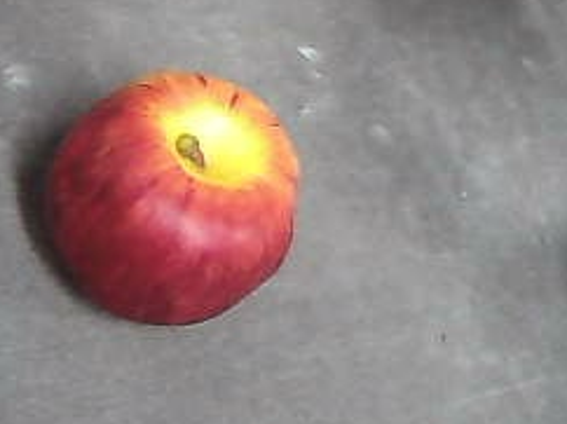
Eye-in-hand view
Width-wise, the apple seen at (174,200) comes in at 7.8 cm.
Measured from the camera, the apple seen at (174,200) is 29.4 cm away.
